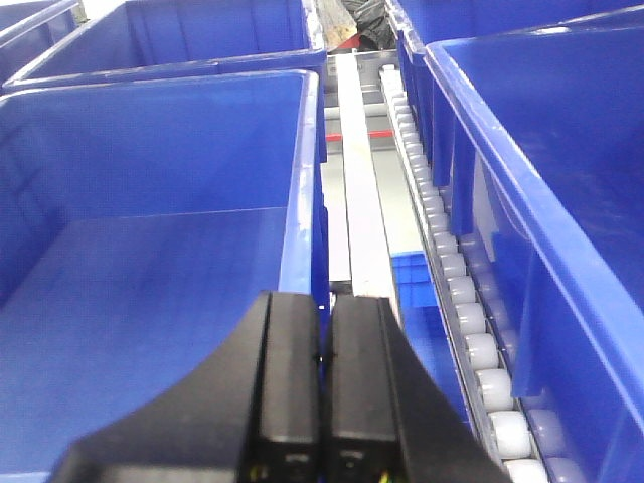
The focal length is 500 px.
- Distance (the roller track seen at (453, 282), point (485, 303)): 4.1 cm
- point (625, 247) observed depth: 48.4 cm
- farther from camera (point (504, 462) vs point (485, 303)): point (485, 303)
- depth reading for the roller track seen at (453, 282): 47.4 cm
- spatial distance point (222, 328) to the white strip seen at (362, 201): 20.0 cm
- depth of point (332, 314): 11.5 cm
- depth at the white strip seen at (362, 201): 53.1 cm
